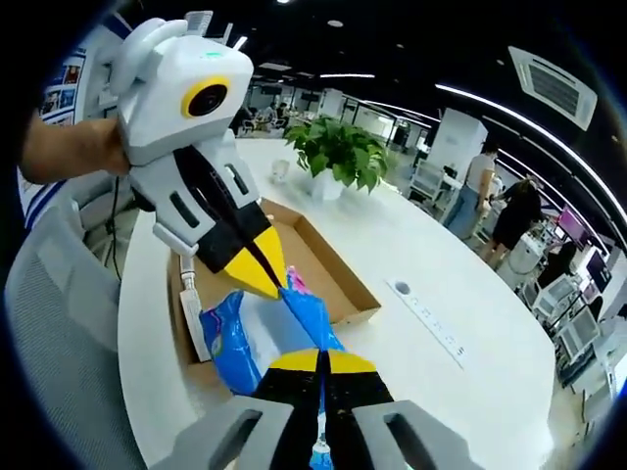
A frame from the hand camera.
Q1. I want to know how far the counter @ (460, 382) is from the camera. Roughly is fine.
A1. About 28 cm

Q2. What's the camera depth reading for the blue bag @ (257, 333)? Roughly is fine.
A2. About 13 cm

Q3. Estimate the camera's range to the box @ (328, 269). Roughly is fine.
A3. About 43 cm

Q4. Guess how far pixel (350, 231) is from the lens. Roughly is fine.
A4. About 61 cm

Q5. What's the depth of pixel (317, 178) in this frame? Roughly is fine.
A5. About 70 cm

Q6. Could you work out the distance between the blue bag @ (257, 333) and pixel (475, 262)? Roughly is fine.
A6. About 89 cm

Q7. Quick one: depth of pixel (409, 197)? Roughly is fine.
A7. About 317 cm

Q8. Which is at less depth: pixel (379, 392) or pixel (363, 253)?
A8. Pixel (379, 392)

